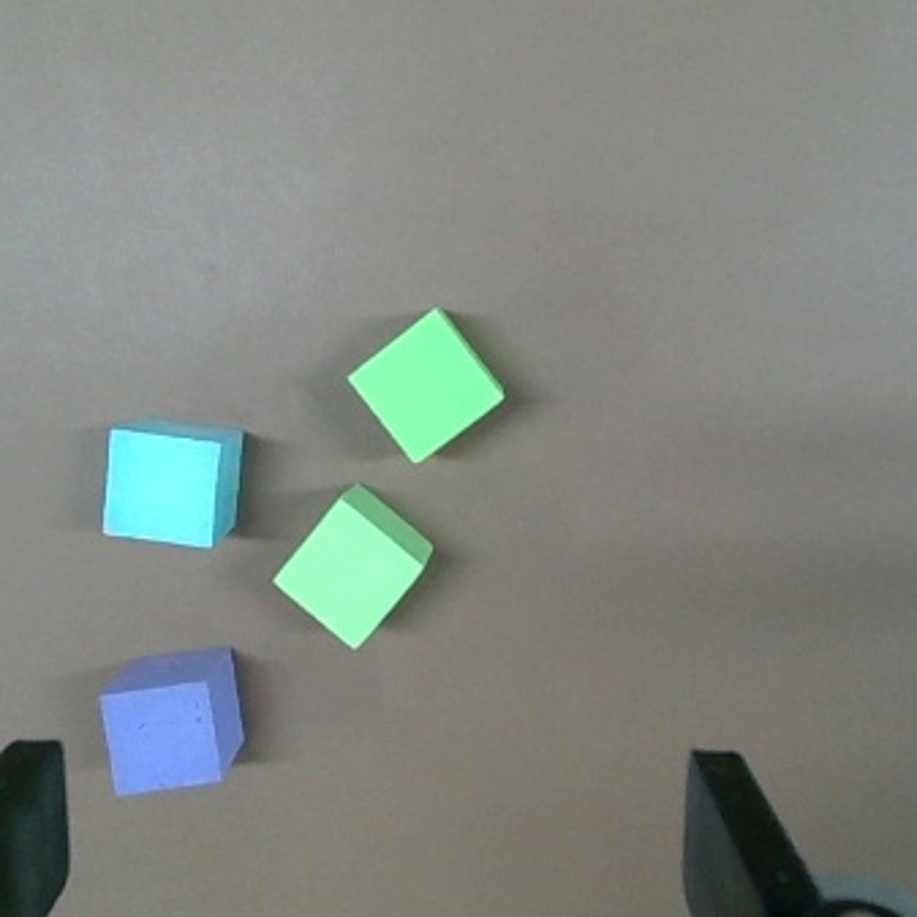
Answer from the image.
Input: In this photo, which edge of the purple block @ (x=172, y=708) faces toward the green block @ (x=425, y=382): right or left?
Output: Right
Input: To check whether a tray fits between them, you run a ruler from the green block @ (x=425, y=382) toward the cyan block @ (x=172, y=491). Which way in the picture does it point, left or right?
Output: Left
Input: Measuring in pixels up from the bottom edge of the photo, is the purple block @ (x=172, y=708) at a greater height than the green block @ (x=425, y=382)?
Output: No
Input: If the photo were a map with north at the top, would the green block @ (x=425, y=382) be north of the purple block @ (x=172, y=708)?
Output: Yes
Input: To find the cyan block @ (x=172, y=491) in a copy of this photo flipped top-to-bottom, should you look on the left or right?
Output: Left
